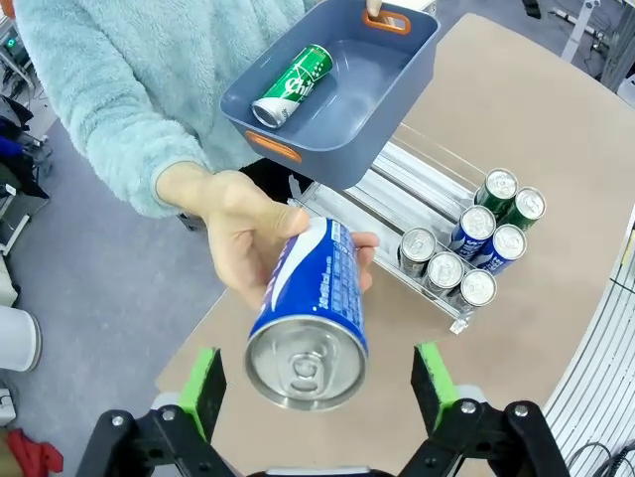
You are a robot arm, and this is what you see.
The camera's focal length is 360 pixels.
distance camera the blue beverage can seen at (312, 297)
15.8 cm.
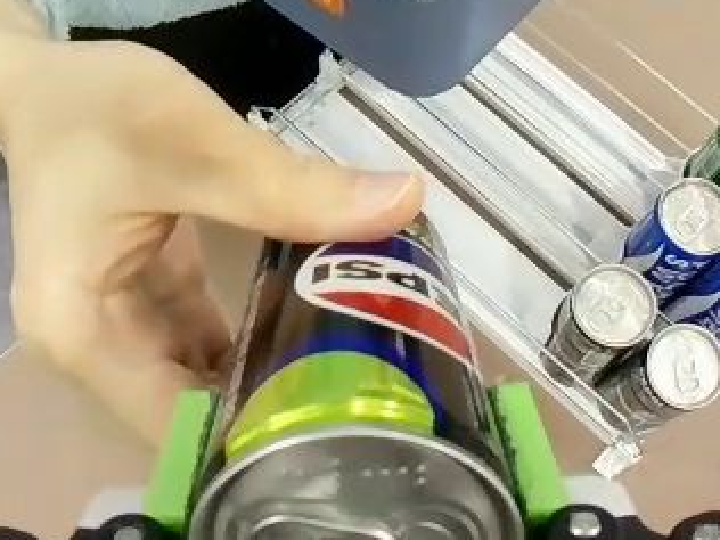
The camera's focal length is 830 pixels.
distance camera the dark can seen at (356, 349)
12.9 cm.
